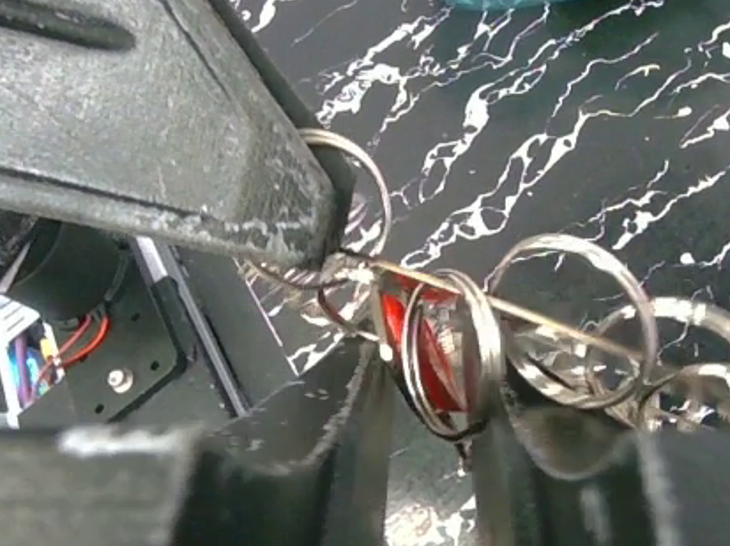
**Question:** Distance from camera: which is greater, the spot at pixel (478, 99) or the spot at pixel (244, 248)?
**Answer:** the spot at pixel (478, 99)

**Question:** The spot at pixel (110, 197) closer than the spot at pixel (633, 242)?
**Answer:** yes

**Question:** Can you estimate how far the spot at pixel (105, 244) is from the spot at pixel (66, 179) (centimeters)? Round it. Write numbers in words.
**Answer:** thirty-seven centimetres

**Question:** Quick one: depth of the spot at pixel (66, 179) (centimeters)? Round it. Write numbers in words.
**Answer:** nine centimetres

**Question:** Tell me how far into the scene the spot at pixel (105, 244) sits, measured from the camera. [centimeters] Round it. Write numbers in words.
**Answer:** forty-four centimetres

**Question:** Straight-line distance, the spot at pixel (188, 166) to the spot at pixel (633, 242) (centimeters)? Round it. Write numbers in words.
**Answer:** thirty centimetres

